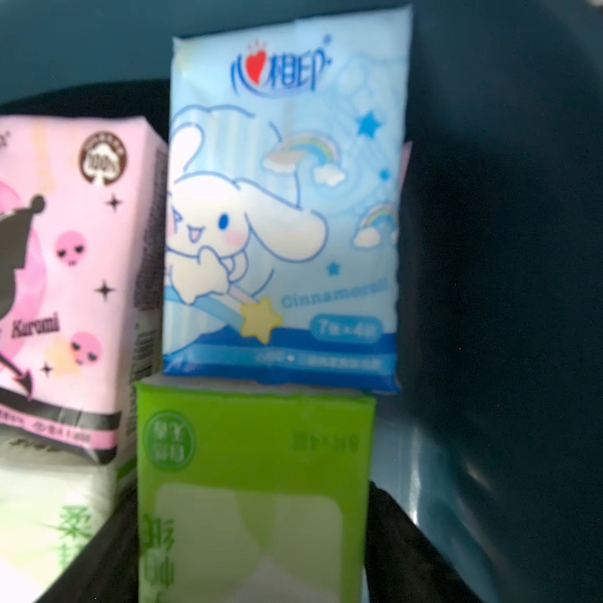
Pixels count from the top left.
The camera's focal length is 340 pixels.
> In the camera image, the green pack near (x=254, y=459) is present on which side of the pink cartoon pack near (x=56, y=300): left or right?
right
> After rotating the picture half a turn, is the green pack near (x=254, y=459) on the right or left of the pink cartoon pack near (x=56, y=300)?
left
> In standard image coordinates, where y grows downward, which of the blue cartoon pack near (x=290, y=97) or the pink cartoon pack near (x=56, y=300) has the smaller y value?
the blue cartoon pack
